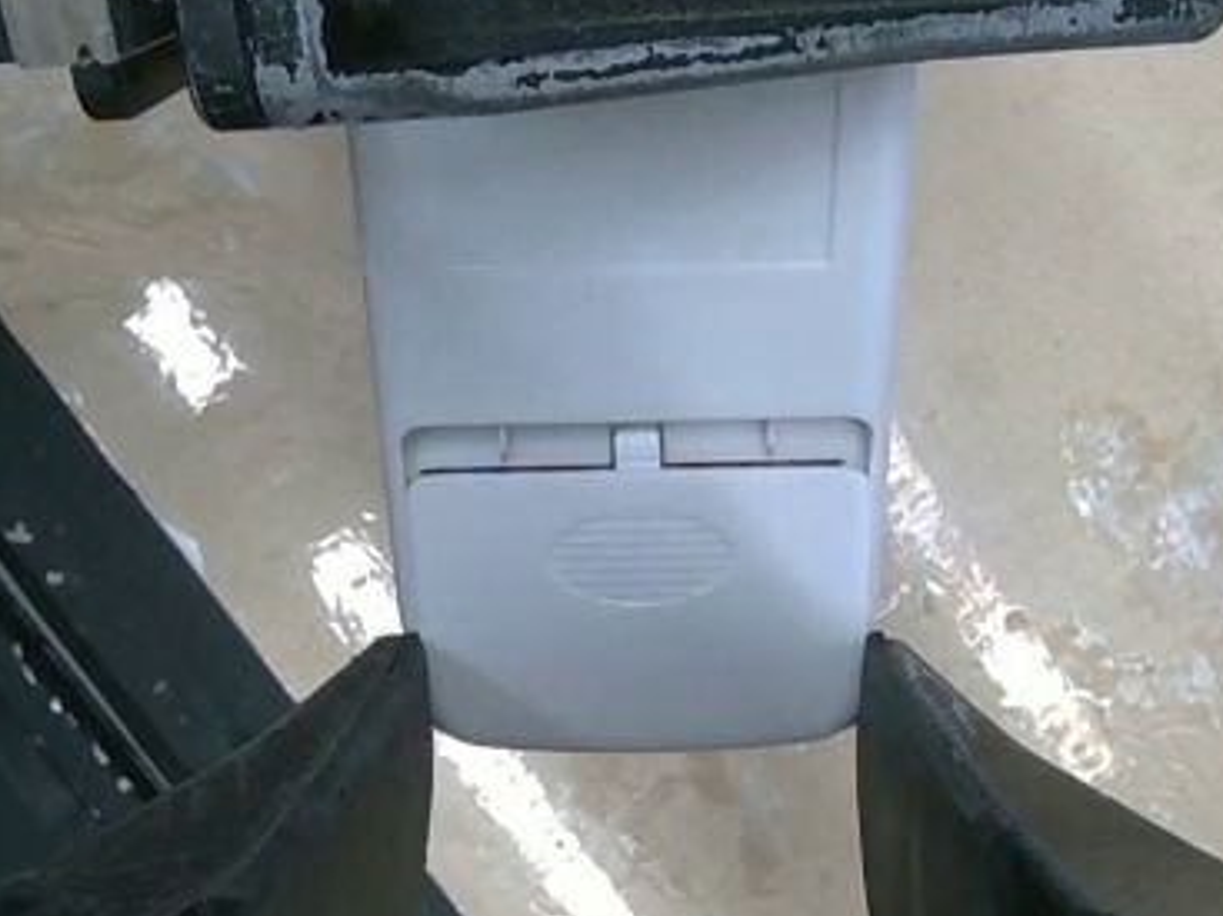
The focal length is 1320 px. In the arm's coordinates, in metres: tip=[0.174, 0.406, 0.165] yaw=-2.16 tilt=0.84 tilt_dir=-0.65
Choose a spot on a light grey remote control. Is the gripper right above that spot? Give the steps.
Light grey remote control: pixel (634, 458)
Where the gripper would land: (647, 667)
Offset right in the image ≈ -0.003 m
Offset up in the image ≈ 0.024 m
Image right, in the arm's axes = (cos(yaw), sin(yaw)) = (cos(-2.16), sin(-2.16)) = (-0.556, -0.831)
Image up, in the arm's axes = (-sin(yaw), cos(yaw)) = (0.831, -0.556)
Move = offset right × image right + offset up × image up = -0.003 × (-0.556, -0.831) + 0.024 × (0.831, -0.556) = (0.022, -0.011) m
Target = tip + move = (0.174, 0.406) + (0.022, -0.011) = (0.196, 0.395) m
Length of the move = √(0.022² + (-0.011)²) = 0.025 m
Lined up (within 0.02 m)? 0.025 ≥ 0.02, so no
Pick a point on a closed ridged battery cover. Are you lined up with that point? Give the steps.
Closed ridged battery cover: pixel (641, 564)
Where the gripper would land: (647, 667)
Offset right in the image ≈ -0.001 m
Offset up in the image ≈ 0.012 m
Image right, in the arm's axes = (cos(yaw), sin(yaw)) = (cos(-2.16), sin(-2.16)) = (-0.556, -0.831)
Image up, in the arm's axes = (-sin(yaw), cos(yaw)) = (0.831, -0.556)
Move = offset right × image right + offset up × image up = -0.001 × (-0.556, -0.831) + 0.012 × (0.831, -0.556) = (0.011, -0.006) m
Target = tip + move = (0.174, 0.406) + (0.011, -0.006) = (0.185, 0.400) m
Length of the move = √(0.011² + (-0.006)²) = 0.013 m
Lined up (within 0.02 m)? 0.013 < 0.02, so yes
